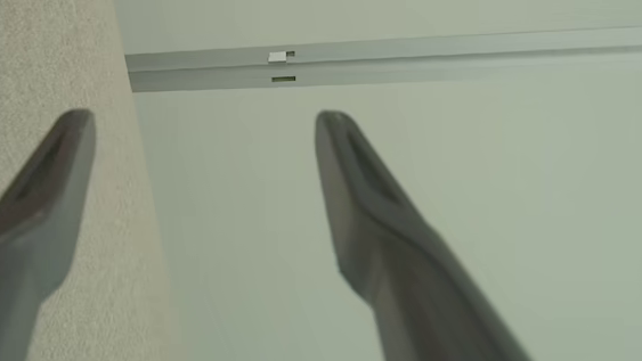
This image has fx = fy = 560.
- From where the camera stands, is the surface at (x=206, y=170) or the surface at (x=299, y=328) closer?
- The surface at (x=206, y=170).
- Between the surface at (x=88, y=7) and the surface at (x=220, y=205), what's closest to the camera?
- The surface at (x=88, y=7).
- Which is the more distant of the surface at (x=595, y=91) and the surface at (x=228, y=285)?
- The surface at (x=228, y=285).
